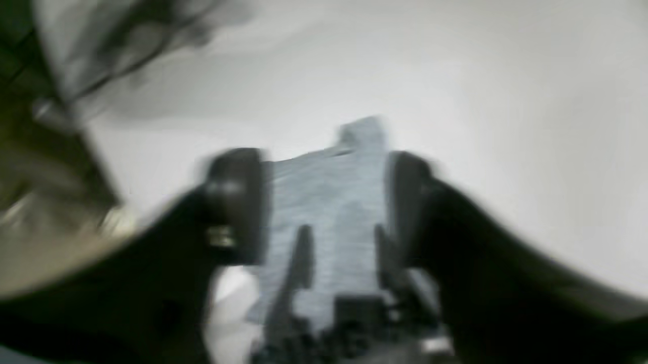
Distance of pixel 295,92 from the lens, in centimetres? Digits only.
34.4
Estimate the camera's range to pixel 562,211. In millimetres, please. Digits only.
277
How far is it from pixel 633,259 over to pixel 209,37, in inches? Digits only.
21.4
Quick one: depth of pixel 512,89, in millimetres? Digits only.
315
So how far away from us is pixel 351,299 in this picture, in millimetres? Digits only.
274
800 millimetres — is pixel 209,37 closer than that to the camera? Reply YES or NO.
YES
